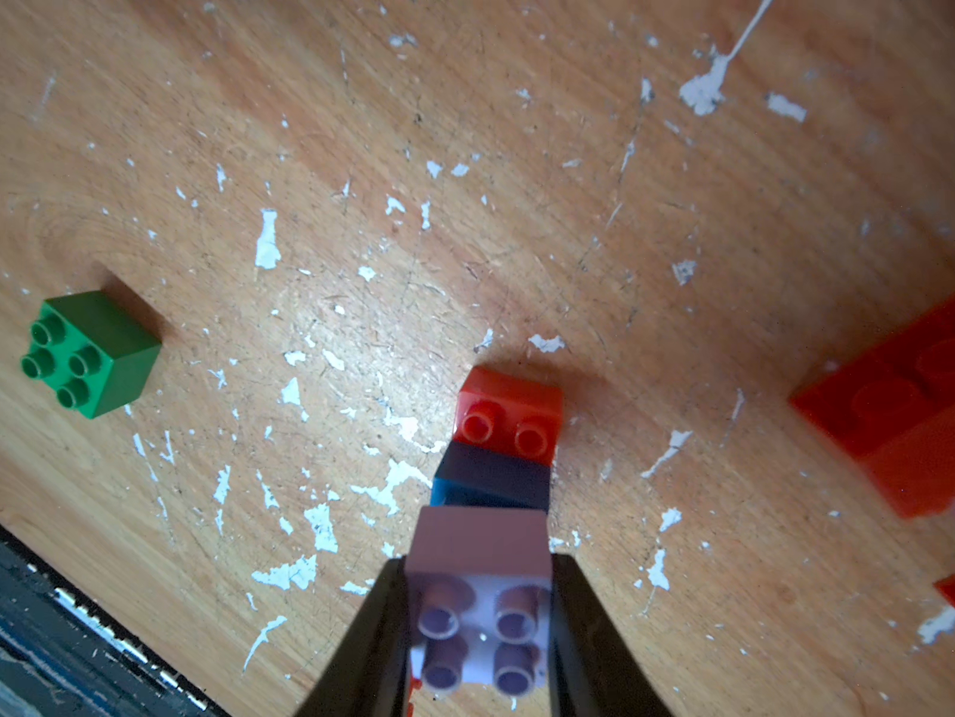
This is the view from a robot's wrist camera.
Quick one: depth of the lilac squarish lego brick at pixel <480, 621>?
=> ~8.9 cm.
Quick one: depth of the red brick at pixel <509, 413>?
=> ~12.1 cm.
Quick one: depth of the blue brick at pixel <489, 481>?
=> ~11.2 cm.
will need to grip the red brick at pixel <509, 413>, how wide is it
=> ~3.2 cm.
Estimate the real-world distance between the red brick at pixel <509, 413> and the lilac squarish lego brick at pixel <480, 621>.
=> ~5.1 cm.
